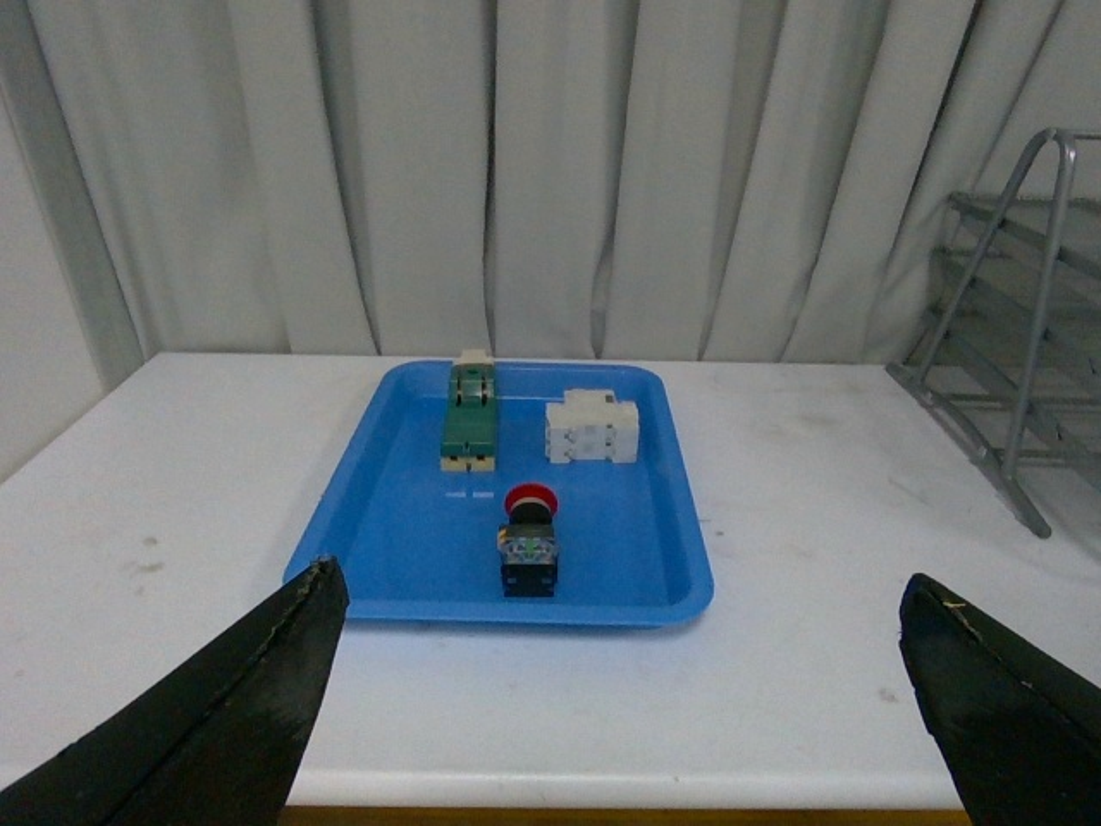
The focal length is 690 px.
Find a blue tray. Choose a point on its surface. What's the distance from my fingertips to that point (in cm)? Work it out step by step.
Where the fingertips would meet: pixel (610, 567), depth: about 10.2 cm
Blue tray: pixel (406, 525), depth: about 52.1 cm
Ahead = object depth - fingertip depth = 52.1 - 10.2 = 41.9 cm
Right of the fingertips: about -11.7 cm
Down from the fingertips: about 5.7 cm
Distance = sqrt(ahead^2 + right^2 + down^2) = sqrt(41.9^2 + (-11.7)^2 + 5.7^2) = 43.9 cm
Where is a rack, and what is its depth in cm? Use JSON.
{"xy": [1010, 388], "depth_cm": 55.9}
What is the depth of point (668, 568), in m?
0.474
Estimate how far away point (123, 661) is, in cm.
41.1
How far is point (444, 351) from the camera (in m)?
0.742
